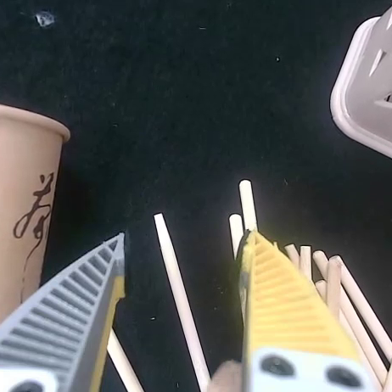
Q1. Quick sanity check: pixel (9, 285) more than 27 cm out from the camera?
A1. no

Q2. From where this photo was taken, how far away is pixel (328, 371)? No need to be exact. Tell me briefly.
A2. Depth: 8 cm.

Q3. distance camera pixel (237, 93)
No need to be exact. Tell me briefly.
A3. The camera is 20 cm from pixel (237, 93).

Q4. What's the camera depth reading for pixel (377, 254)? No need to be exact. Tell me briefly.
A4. I'd estimate 20 cm.

